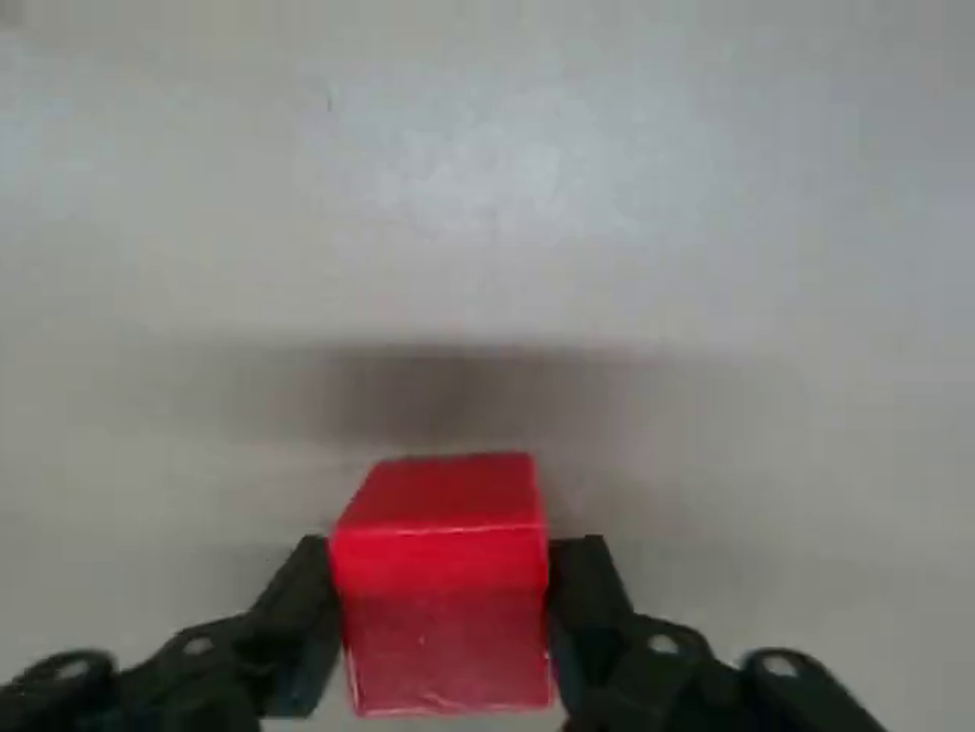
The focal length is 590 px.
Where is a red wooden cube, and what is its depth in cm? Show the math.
Position in the image: (441, 575)
Opposite edges: (338, 592), (548, 578)
Span in pixels = sqrt((548 - 338)^2 + (592 - 578)^2) = 210 px
Real span: about 4.3 cm
Distance = focal length * real span / span in pixels = 590 * 4.3 / 210 = 12.1 cm
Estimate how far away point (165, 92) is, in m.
0.159
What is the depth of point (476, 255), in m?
0.165
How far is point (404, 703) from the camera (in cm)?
12.6
